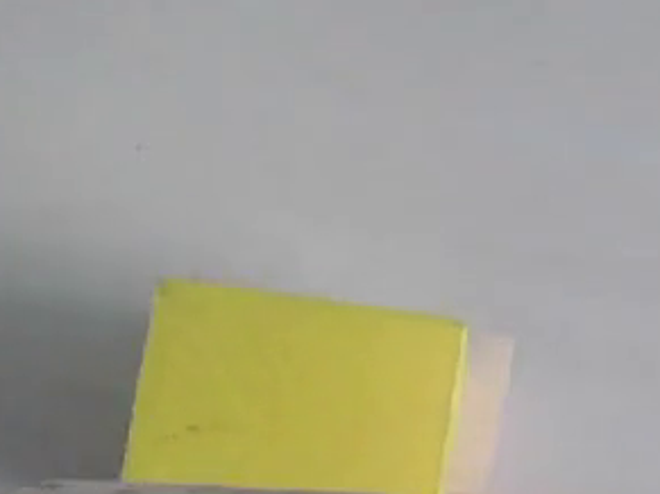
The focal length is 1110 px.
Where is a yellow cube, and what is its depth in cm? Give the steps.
Position in the image: (268, 390)
Edges: (140, 378), (452, 419)
Size in pixels = √((452 - 140)² + (419 - 378)²) = 315 px
Actual size ≈ 5.9 cm
Distance from the camera = focal length × actual size / size in pixels = 1110 × 5.9 / 315 = 20.8 cm
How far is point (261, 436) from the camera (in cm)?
20.8
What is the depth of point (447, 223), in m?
0.343
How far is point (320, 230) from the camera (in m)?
0.353
